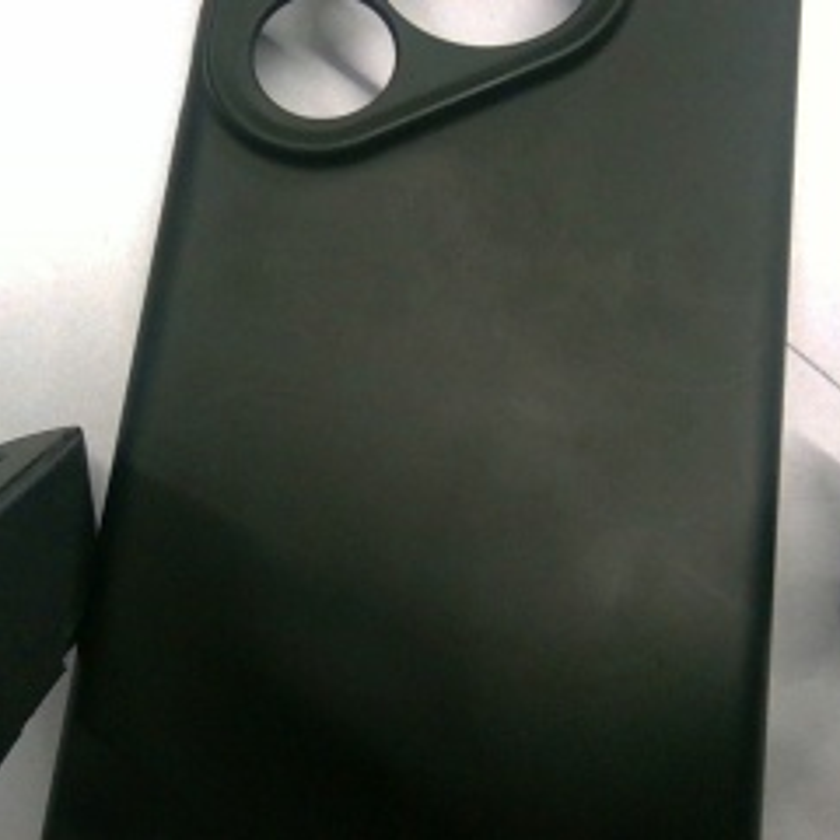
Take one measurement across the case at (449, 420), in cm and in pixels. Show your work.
Actual span ≈ 7.1 cm
Endpoints: (126, 406), (780, 436)
Span in pixels = √((780 − 126)² + (436 − 406)²) = 655 px
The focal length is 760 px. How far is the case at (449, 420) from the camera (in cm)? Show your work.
Depth = focal length × actual span ÷ span in pixels = 760 × 7.1 ÷ 655 = 8.2 cm
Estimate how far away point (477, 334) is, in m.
0.082
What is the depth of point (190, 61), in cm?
10.7
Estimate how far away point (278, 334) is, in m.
0.083
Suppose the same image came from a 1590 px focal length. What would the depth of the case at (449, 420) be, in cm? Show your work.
Depth = focal length × actual span ÷ span in pixels = 1590 × 7.1 ÷ 655 = 17.2 cm
